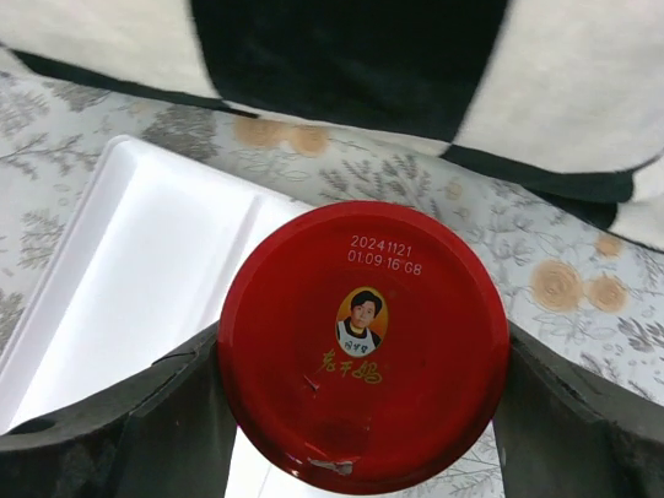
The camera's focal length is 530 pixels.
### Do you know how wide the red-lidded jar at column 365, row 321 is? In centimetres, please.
Just about 6.4 cm.

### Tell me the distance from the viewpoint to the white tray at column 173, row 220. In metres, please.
Around 0.398 m.

